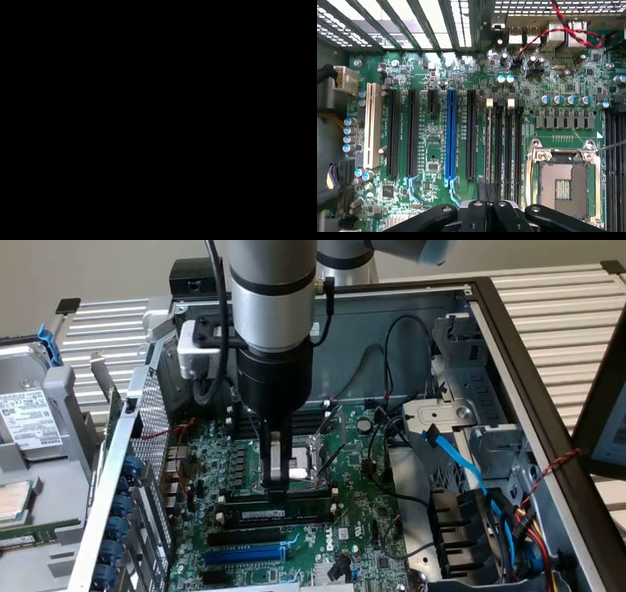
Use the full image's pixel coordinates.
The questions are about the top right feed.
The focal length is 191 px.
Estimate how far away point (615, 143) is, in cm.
19.2
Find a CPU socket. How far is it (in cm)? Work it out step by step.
Position in the image: (566, 182)
Edges: (525, 181), (599, 183)
Size in the image = sqrt((599 - 525)^2 + (183 - 181)^2) = 74 px
True size ≈ 7.7 cm
Distance from the camera = focal length * true size / size in the image = 191 * 7.7 / 74 = 19.9 cm
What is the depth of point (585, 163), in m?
0.192
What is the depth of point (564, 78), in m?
0.201
